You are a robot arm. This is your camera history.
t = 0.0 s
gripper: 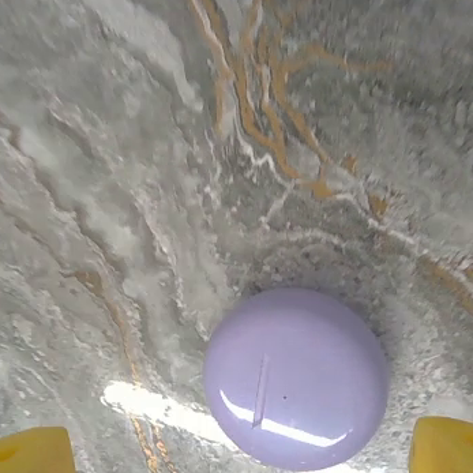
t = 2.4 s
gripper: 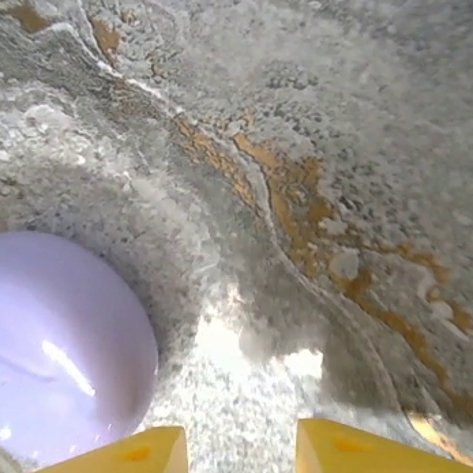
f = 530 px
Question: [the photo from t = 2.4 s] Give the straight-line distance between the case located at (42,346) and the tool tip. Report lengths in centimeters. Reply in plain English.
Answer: The gap from the gripper tips to the case located at (42,346) is around 3.9 cm.

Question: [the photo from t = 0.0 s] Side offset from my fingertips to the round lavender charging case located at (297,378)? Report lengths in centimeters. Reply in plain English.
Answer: To line the gripper up with the round lavender charging case located at (297,378), it needs to move 1.5 cm right.

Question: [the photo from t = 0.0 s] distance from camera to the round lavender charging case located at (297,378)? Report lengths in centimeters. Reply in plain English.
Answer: The camera is separated from the round lavender charging case located at (297,378) by 13.3 cm.

